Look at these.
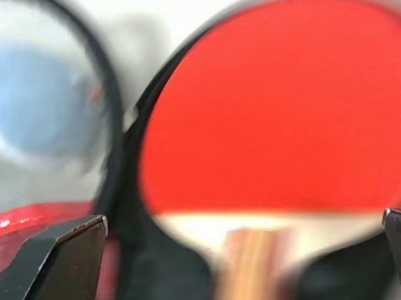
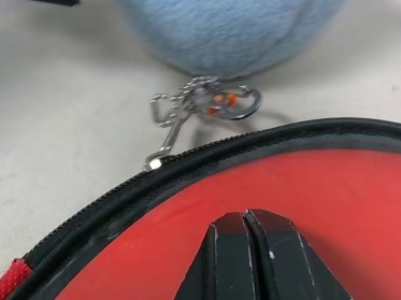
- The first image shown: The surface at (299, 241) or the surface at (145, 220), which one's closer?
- the surface at (299, 241)
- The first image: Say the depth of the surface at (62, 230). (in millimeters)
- 83 mm
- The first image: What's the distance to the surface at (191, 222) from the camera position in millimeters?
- 214 mm
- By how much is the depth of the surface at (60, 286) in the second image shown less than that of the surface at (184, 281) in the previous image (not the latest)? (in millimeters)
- 101 mm
